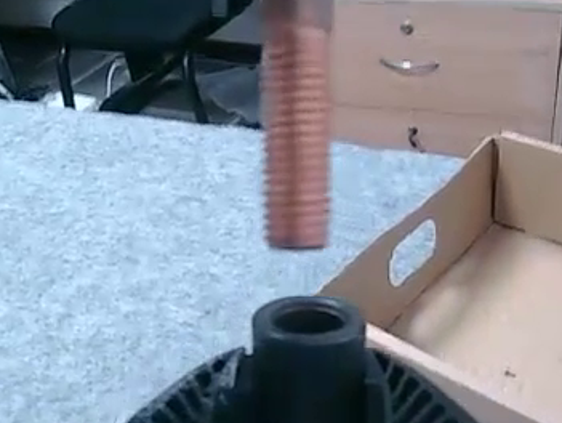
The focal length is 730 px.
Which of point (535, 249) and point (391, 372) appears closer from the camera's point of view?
point (391, 372)

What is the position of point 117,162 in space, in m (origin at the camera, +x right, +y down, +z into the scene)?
(-0.125, -0.037, 0.575)

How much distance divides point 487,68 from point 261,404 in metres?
1.09

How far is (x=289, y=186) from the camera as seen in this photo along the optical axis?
11.3 cm

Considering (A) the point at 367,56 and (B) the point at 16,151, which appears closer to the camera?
(B) the point at 16,151

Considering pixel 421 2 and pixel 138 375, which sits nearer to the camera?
pixel 138 375

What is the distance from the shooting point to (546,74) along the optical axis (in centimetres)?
110.7

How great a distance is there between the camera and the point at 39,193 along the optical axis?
0.56m

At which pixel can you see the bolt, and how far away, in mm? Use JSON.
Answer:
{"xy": [293, 101], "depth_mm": 110}

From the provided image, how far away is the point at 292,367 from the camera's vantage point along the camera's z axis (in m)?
0.12

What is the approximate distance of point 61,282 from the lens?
468 mm

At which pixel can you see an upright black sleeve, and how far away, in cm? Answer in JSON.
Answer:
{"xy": [309, 414], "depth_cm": 12.2}

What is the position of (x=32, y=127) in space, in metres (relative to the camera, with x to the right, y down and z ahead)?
(-0.211, -0.071, 0.650)

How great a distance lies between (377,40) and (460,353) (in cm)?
88.4

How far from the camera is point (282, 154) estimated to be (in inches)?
4.41

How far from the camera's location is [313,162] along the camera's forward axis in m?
0.11

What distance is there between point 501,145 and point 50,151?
0.36 metres

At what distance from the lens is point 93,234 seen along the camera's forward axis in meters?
0.50

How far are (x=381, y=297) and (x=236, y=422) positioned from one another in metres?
0.28
